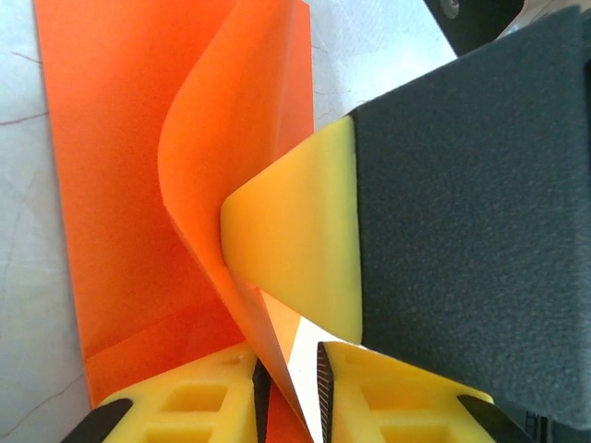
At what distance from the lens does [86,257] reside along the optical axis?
0.253 feet

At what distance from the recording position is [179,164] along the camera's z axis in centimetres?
7.7

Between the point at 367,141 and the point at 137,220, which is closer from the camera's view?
the point at 367,141

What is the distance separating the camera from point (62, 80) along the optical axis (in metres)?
0.073

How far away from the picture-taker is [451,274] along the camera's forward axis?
4.9 centimetres

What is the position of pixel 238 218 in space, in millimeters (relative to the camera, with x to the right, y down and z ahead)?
(-11, -1, 75)

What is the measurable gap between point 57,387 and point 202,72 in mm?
78

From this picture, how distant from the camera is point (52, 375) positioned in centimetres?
7.3

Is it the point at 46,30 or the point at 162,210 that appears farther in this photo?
the point at 162,210

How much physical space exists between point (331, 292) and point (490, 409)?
3.4 centimetres

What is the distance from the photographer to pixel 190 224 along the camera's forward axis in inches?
2.98

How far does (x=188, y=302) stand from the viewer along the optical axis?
99mm

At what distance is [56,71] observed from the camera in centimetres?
7.2

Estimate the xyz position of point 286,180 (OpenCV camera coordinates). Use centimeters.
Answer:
(-0.1, -0.7, 6.3)

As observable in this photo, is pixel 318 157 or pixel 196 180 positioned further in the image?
pixel 196 180

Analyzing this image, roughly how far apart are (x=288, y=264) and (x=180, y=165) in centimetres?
3.3

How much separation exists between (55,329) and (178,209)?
35 millimetres
